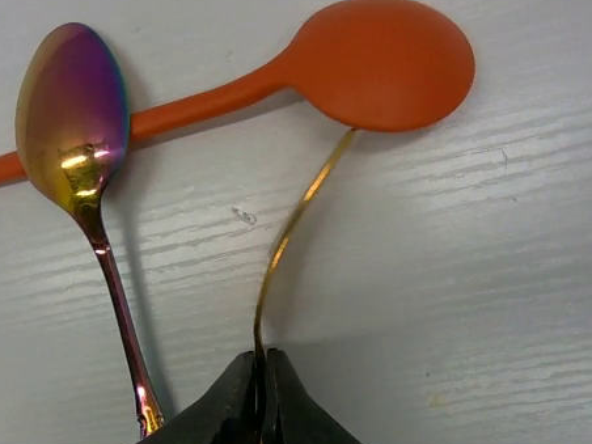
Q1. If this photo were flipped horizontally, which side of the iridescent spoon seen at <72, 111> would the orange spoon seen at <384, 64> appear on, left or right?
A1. left

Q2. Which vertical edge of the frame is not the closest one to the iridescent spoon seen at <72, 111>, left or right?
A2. right

